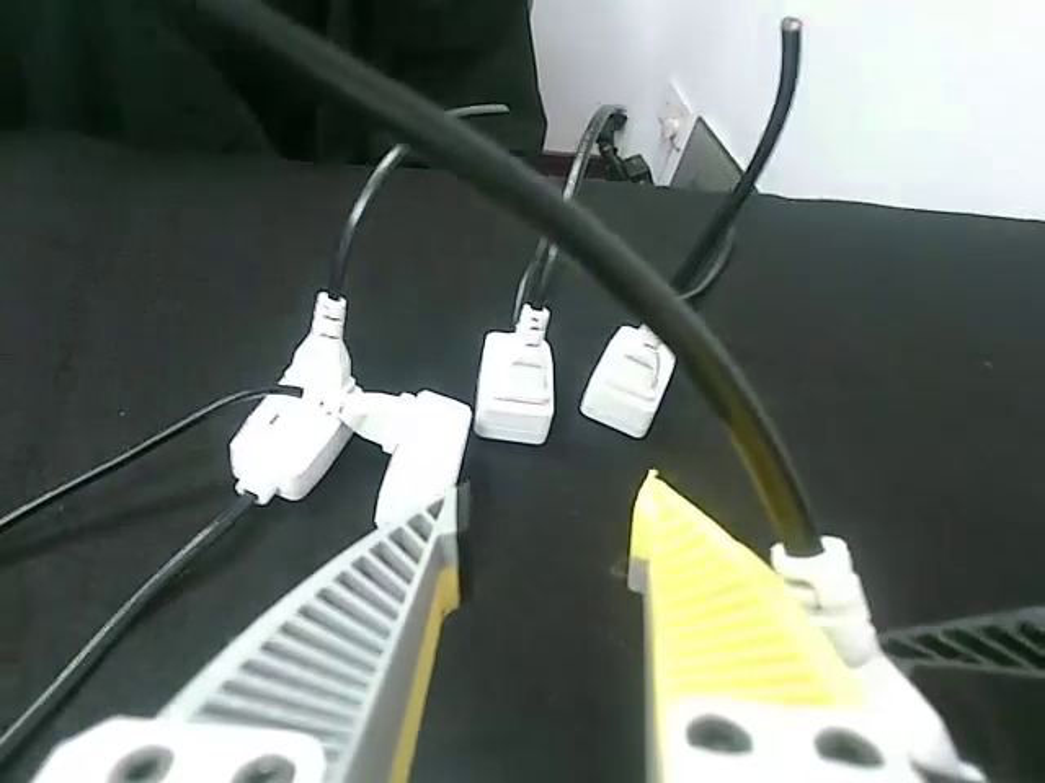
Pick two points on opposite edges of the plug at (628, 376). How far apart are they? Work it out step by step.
True size ≈ 3.1 cm
Edge pixels: (597, 362), (664, 393)
Size in pixels = √((664 - 597)² + (393 - 362)²) = 74 px
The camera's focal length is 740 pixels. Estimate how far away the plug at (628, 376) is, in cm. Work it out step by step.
Depth = focal length × true size / size in pixels = 740 × 3.1 / 74 = 31.0 cm
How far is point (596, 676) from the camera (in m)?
0.240
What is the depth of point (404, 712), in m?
0.092
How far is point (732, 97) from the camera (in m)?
1.039
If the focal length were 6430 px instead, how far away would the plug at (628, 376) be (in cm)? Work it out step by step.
Depth = focal length × true size / size in pixels = 6430 × 3.1 / 74 = 269.4 cm
